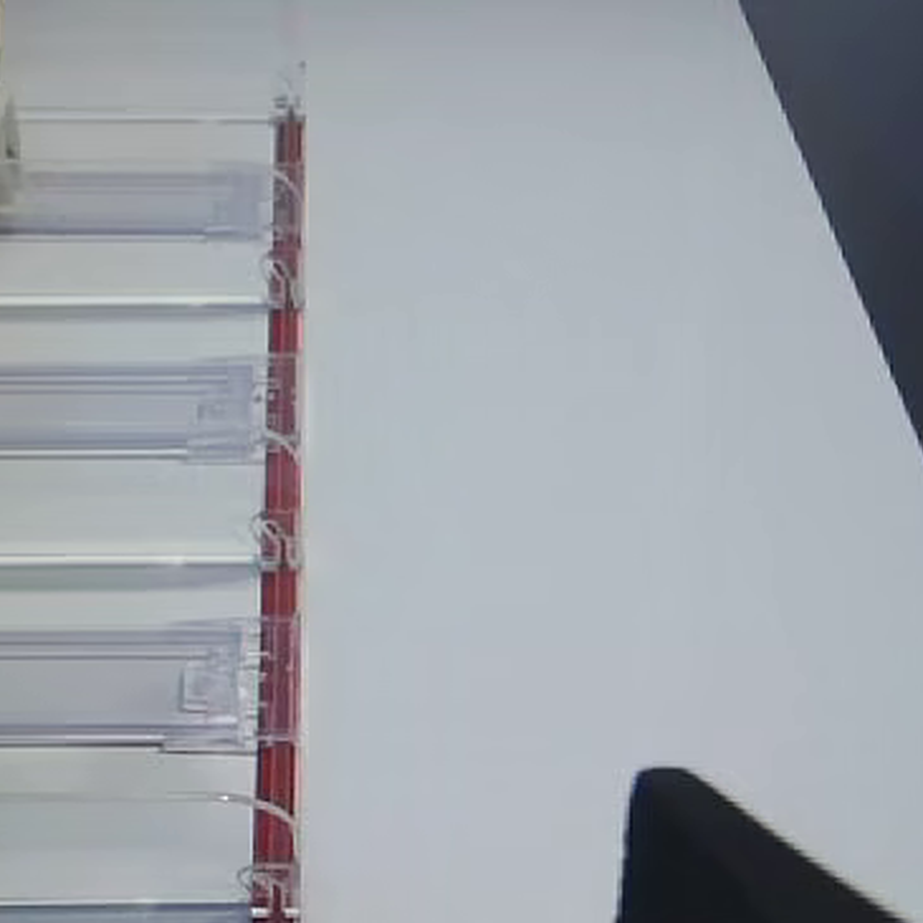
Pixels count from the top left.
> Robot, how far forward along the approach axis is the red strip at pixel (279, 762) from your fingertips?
The red strip at pixel (279, 762) is 177 mm ahead.
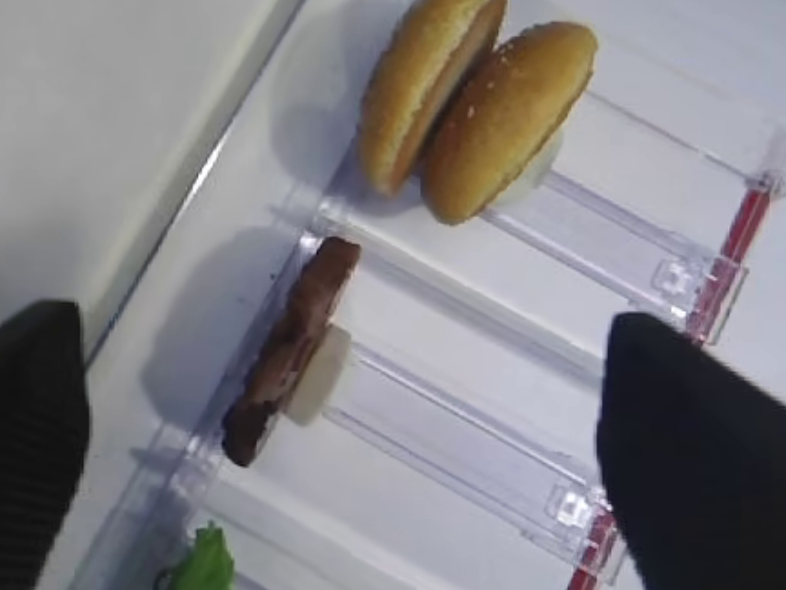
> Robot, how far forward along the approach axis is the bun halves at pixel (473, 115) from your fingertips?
The bun halves at pixel (473, 115) is 200 mm ahead.
